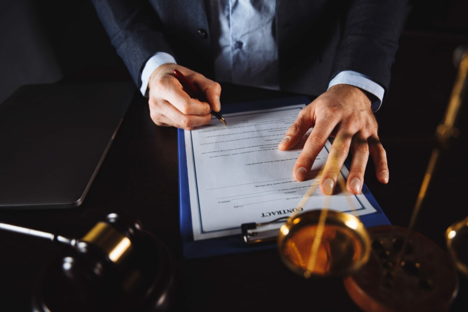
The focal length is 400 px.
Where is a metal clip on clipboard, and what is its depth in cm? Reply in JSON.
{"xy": [261, 232], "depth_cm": 42.6}
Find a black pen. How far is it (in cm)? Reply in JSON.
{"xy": [195, 92], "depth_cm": 65.4}
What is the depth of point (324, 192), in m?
0.470
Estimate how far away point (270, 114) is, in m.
0.646
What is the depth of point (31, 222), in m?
0.463
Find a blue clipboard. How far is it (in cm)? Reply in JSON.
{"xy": [237, 240], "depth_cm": 42.2}
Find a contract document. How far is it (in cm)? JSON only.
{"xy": [253, 173], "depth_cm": 51.2}
